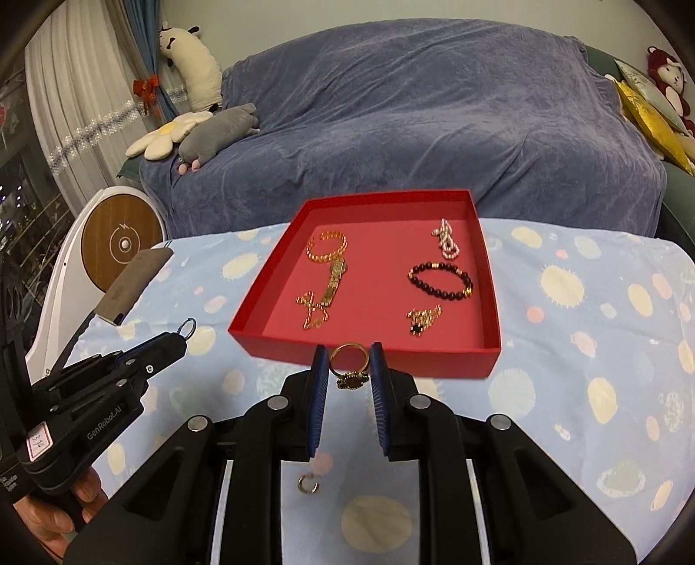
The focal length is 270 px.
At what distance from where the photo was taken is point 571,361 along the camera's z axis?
0.179m

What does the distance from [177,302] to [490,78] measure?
1283mm

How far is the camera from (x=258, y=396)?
0.774 ft

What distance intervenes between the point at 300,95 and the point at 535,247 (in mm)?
1233

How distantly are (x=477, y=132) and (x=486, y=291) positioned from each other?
0.650 metres

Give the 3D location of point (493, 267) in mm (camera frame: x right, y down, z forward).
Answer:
(173, -17, 285)

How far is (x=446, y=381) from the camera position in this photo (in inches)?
8.26

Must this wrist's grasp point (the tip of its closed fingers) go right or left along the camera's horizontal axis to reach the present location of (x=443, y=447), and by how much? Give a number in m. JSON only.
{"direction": "right", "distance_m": 0.024}

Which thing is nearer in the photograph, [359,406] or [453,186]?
[359,406]

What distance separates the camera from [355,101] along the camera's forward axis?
0.925 m

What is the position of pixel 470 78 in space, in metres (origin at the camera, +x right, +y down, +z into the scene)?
(0.498, -0.823, 0.763)

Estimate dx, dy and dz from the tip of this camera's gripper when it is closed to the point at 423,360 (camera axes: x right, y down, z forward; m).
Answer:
(0.057, 0.023, 0.062)

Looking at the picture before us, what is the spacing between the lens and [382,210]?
1.231 feet

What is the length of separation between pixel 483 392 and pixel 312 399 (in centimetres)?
17.8

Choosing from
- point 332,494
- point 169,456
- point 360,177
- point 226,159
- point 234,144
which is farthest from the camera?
point 234,144

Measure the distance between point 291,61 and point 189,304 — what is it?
1370mm

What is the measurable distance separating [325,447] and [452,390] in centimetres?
11.8

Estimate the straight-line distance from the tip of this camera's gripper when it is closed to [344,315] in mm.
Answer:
157

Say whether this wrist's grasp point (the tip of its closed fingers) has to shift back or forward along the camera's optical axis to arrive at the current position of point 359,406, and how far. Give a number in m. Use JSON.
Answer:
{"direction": "forward", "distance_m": 0.083}

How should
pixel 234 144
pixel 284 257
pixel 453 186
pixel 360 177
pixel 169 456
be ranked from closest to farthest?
pixel 169 456, pixel 284 257, pixel 453 186, pixel 360 177, pixel 234 144

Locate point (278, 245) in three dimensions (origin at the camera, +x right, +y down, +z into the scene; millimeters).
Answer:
(-87, -46, 325)

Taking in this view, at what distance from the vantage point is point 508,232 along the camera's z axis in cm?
32.1

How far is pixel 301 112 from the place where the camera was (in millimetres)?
1046

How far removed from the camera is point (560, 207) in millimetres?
594

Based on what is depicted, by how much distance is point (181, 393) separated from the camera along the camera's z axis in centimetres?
24.9

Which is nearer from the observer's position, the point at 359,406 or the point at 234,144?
the point at 359,406
